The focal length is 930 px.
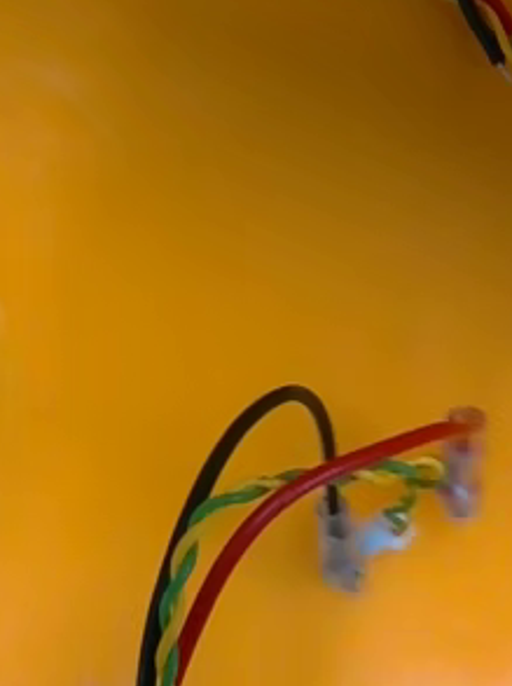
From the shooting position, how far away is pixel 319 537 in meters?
0.150

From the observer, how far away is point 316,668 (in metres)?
0.155

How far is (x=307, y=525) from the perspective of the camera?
0.149 m

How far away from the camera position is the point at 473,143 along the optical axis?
5.49 inches

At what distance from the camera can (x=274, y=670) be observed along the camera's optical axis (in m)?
0.154

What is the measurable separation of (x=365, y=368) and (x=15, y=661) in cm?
7.4

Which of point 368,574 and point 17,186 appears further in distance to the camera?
point 368,574

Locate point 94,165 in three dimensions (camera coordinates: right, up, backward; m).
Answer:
(-0.023, 0.025, -0.131)

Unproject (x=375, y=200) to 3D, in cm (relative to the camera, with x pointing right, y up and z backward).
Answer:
(1.7, 2.0, -13.9)

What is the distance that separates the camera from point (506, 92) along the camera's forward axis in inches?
5.45

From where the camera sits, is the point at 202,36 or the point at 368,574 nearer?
the point at 202,36

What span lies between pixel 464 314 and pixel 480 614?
5.2 centimetres

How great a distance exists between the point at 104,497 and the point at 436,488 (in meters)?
0.053

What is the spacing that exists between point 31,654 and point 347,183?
89mm

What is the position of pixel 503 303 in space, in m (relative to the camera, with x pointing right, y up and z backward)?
(0.037, 0.006, -0.146)

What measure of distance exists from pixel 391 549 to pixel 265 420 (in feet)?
0.102

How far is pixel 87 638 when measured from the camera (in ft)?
0.482

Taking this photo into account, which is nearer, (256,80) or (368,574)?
(256,80)

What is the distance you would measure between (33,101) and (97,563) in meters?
0.070

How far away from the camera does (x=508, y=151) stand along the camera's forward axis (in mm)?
141

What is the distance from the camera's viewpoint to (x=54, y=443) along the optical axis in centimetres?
13.9
